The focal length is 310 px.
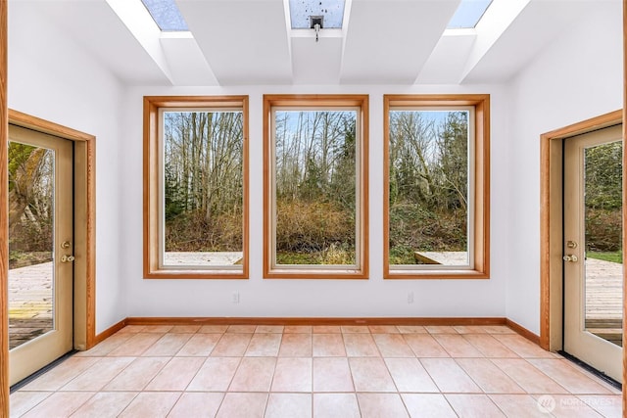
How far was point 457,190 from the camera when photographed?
3.62 meters

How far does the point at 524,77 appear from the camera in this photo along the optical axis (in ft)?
10.3

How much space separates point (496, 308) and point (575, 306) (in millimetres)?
825

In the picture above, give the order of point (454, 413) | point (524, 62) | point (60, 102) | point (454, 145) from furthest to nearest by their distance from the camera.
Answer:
point (454, 145) > point (524, 62) > point (60, 102) > point (454, 413)

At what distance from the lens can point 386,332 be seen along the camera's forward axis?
322 cm

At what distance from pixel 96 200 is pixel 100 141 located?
1.94 ft

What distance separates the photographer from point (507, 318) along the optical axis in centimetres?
339

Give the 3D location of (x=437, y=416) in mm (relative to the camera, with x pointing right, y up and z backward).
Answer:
(787, -1320, -1948)

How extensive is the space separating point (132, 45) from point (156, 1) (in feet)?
1.41

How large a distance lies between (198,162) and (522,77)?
3655mm

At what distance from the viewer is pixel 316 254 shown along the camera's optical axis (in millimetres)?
3631

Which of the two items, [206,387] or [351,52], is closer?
[206,387]

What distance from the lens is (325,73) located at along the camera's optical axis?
10.9 feet

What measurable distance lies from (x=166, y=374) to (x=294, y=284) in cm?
146

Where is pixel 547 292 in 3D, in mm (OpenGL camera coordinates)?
(2162, -771, -2838)

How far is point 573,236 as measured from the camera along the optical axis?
2723mm

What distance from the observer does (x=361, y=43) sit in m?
2.72

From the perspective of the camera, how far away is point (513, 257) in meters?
3.34

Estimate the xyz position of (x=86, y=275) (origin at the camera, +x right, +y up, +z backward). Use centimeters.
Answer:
(-213, -63, -288)

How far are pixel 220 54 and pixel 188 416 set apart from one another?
2912 mm

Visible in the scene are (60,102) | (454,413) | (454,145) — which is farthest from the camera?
(454,145)
